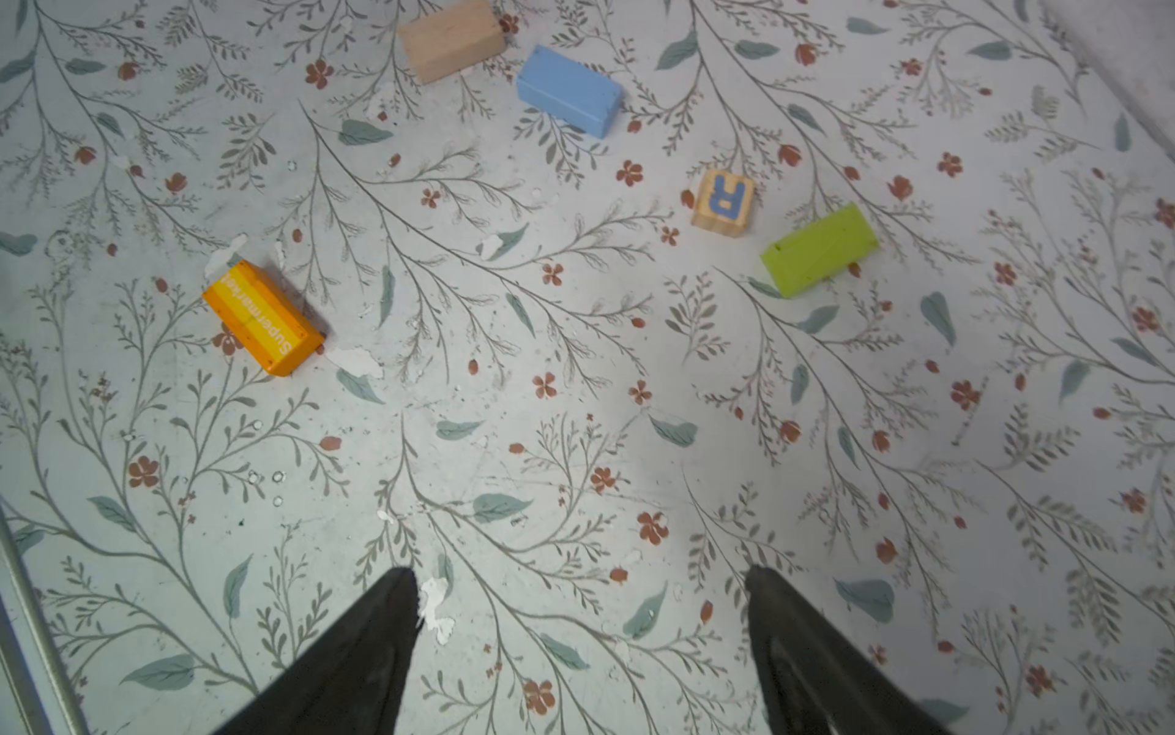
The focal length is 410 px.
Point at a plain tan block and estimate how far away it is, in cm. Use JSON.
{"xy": [455, 37], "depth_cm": 25.5}
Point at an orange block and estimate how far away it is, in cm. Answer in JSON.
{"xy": [251, 304], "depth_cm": 22.1}
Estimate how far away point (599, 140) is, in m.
0.263
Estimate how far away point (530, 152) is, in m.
0.259
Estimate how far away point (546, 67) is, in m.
0.254
